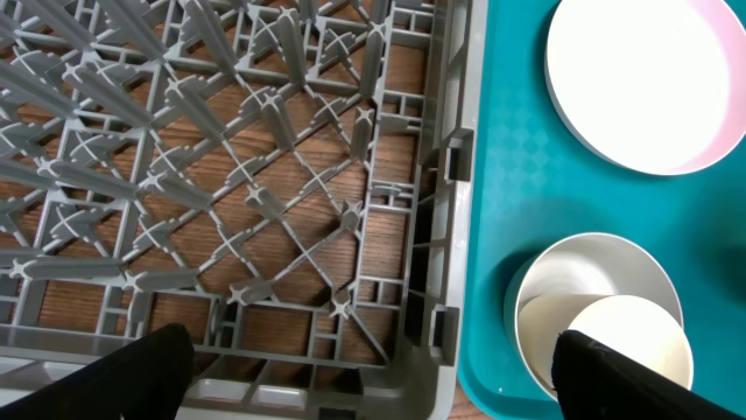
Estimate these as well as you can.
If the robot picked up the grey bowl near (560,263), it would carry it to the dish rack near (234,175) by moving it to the left in the frame.
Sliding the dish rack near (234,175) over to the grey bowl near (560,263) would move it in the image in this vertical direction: down.
